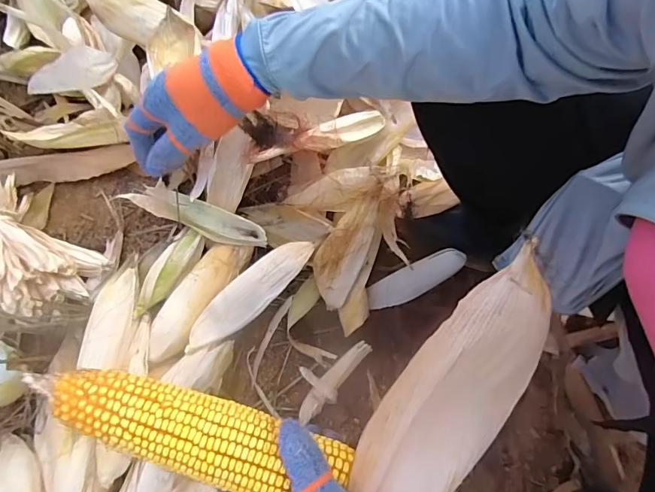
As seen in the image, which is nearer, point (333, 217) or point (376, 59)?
point (376, 59)

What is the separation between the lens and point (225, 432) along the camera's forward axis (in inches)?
11.53

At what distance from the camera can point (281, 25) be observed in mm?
292

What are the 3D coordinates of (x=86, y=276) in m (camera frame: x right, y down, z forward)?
(-0.397, 0.050, 0.714)

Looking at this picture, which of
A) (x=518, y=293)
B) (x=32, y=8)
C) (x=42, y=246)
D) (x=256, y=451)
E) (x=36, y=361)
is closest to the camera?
(x=518, y=293)

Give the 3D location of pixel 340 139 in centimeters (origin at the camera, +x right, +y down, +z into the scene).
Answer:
(2.1, -16.9, 67.7)

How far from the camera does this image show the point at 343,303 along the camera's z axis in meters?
0.684

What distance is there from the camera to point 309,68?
0.980 ft

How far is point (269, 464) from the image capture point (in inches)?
11.44

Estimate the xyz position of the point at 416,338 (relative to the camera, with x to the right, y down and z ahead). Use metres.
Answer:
(0.147, 0.151, 0.699)

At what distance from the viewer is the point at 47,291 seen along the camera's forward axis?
2.159 feet

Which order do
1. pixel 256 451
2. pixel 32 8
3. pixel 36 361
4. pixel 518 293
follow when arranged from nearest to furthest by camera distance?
pixel 518 293 → pixel 256 451 → pixel 36 361 → pixel 32 8

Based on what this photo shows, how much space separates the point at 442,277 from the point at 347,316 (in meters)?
0.165

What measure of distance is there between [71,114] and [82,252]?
0.297 m

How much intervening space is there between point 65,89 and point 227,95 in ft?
2.194

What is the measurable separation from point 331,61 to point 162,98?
13.2cm

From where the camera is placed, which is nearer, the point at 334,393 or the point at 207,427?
the point at 207,427

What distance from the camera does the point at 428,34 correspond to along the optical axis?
29.0cm

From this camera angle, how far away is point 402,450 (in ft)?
0.933

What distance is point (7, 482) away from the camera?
59.2 cm

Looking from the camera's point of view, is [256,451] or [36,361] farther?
[36,361]

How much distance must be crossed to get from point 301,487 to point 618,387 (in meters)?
0.441

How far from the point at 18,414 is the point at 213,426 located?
50.3cm
